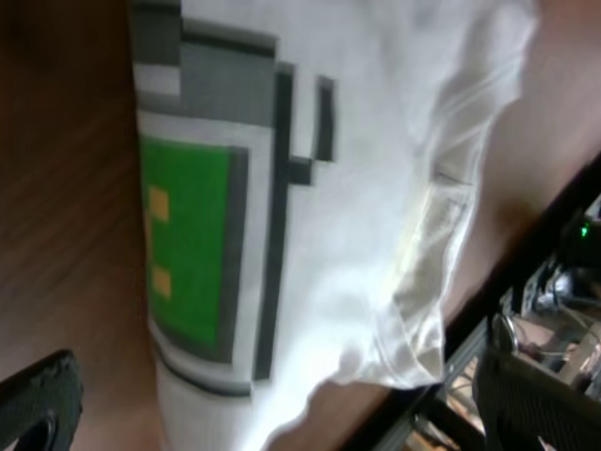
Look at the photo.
distance from camera to point (19, 73): 10.9 centimetres
farther item, point (451, 395) vs point (115, 77): point (451, 395)
distance from camera to point (539, 214): 44.8 centimetres
point (411, 429) z-depth: 39.2 centimetres
Euclidean point (137, 228)–point (411, 429): 35.2 centimetres
point (492, 216) range from camera: 36.7 centimetres
